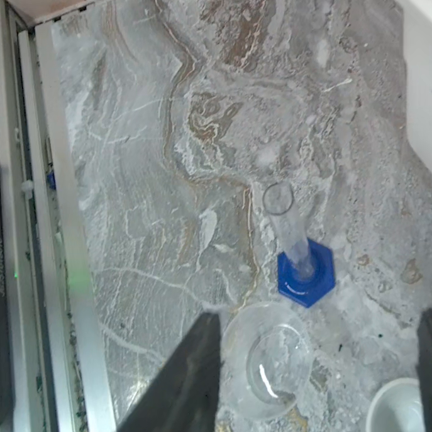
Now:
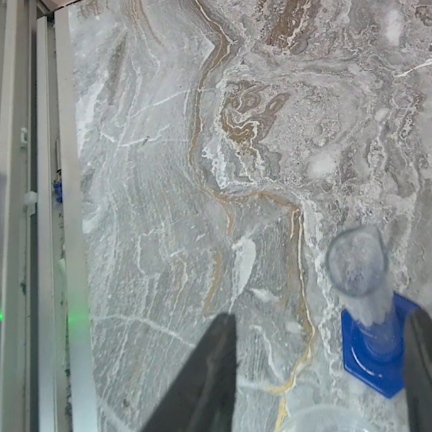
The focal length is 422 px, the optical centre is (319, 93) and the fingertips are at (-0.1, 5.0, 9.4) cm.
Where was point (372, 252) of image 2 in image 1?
[299, 216]
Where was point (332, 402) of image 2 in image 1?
[270, 312]
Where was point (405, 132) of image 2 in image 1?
[327, 133]
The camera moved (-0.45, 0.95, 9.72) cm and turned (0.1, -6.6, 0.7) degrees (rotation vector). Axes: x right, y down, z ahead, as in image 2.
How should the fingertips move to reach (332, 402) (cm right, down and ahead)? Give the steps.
In image 1: (270, 312)
Lens distortion: small
With the camera's turn undone = (270, 312) rotated by (-0.1, 6.6, -0.7) degrees = (321, 312)
Shift in y = 312 − 402 = -90 px
Pixels from centre = 312 − 93 = 219 px
Depth = (focal length × move down − pixels from centre × move ahead) ÷ shift = (422 × 0.95 − 219 × 9.72) ÷ (-90) = (400.9 − 2128.68) ÷ (-90) = -1727.78 ÷ (-90) = 19.2 cm
Right of the camera ≈ 0.6 cm
Down from the camera ≈ 13.2 cm
Offset = (right, down, depth) − fingertips = (0.6, 13.2, 19.2) − (-0.1, 5.0, 9.4) = (0.7, 8.2, 9.8) cm
Between the fingers? no
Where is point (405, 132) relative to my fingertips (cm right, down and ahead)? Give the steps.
In image 1: (327, 133)
Lens distortion: small
With the camera's turn undone = (327, 133) rotated by (-0.1, 6.6, -0.7) degrees = (376, 134)
Shift in x = 376 − 405 = -29 px
Pixels from centre = 376 − 319 = 57 px
Depth = (focal length × move right − pixels from centre × move ahead) ÷ shift = (422 × (-0.45) − 57 × 9.72) ÷ (-29) = (-189.9 − 554.04) ÷ (-29) = -743.94 ÷ (-29) = 25.7 cm
Right of the camera = (x − centre x) × depth ÷ focal length = (405 − 319) × 25.7 ÷ 422 = 5.2 cm
Down from the camera = (y − centre y) × depth ÷ focal length = (132 − 93) × 25.7 ÷ 422 = 2.4 cm
Offset = (right, down, depth) − fingertips = (5.2, 2.4, 25.7) − (-0.1, 5.0, 9.4) = (5.3, -2.6, 16.3) cm
Between the fingers? no
